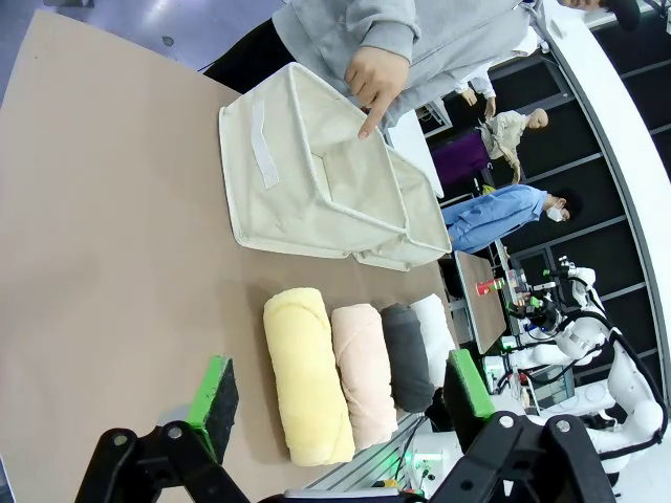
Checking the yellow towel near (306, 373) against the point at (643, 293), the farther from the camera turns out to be the point at (643, 293).
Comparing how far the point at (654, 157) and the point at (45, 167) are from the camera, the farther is the point at (654, 157).
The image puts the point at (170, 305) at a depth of 36cm.
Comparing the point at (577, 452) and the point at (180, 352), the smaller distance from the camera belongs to the point at (577, 452).
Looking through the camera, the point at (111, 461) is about 8cm away.
